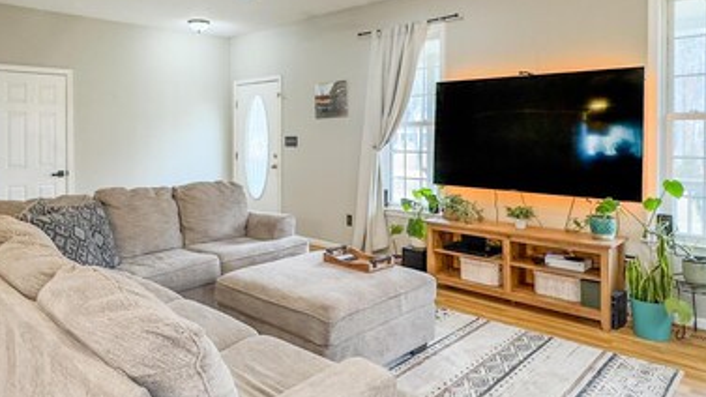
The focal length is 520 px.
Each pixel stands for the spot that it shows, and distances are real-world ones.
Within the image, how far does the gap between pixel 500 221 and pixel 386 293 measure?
1.92 m

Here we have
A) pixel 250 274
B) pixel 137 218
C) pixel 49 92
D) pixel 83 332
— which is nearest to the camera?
pixel 83 332

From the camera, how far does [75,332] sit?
124 cm

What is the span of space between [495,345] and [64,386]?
2661 millimetres

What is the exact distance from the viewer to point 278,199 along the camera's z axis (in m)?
6.45

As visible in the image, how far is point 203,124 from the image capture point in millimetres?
6696

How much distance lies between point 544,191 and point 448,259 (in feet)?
3.28

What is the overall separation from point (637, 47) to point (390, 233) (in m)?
2.57

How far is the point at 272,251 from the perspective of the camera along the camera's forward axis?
3899 mm

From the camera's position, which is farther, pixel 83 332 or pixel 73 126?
pixel 73 126

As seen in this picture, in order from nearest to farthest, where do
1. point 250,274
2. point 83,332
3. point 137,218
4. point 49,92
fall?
point 83,332 < point 250,274 < point 137,218 < point 49,92

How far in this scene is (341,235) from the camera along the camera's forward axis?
575 centimetres

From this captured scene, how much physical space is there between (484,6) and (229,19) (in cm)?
288

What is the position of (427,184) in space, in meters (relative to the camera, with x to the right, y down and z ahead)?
(0.70, -0.14, 5.11)

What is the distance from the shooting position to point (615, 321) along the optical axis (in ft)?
12.1

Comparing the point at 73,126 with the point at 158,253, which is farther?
the point at 73,126

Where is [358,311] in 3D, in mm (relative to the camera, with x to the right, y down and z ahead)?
(17, 570, 2688)

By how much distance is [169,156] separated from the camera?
6381mm

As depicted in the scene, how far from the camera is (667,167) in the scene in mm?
3788

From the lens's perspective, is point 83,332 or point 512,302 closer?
point 83,332

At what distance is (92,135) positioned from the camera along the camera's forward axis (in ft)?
18.5

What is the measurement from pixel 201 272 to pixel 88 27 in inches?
148

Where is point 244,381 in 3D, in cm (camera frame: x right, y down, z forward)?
(-37, 61, 174)
